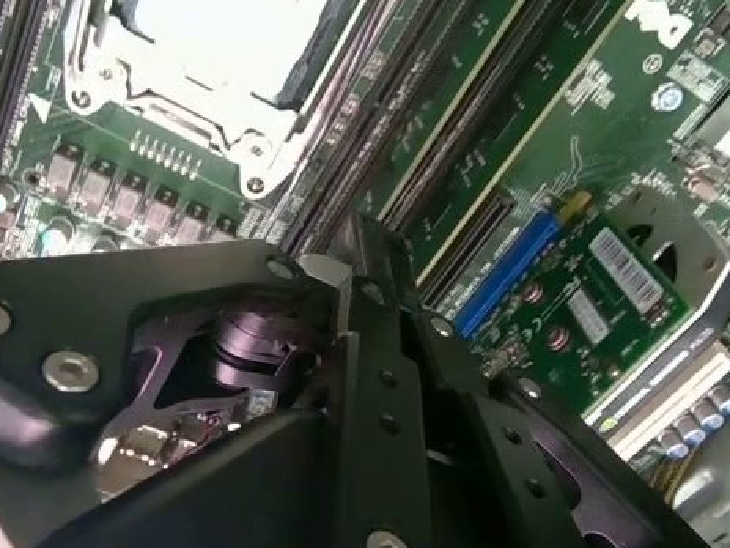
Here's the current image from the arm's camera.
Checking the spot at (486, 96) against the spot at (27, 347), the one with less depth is the spot at (27, 347).
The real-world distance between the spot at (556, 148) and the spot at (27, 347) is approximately 16.4 cm.
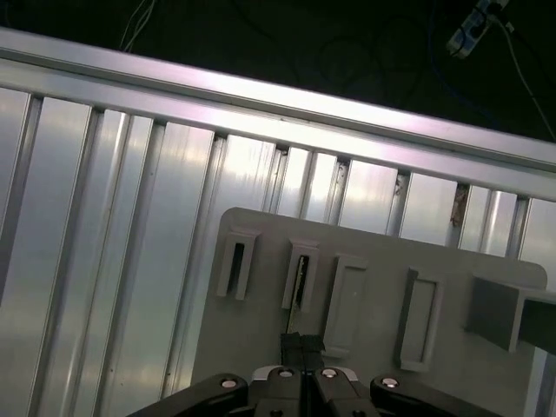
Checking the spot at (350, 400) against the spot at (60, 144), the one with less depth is the spot at (350, 400).
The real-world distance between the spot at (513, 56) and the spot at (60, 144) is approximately 129.9 cm.
